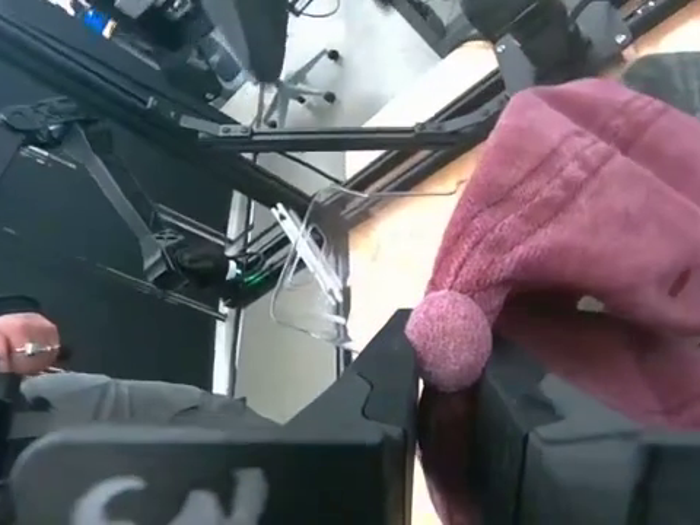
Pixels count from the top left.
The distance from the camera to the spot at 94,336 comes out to 2630 millimeters.
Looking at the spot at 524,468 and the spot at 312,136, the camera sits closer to the spot at 524,468.
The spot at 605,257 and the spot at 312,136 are 549 millimeters apart.
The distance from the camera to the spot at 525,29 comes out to 447 millimeters.
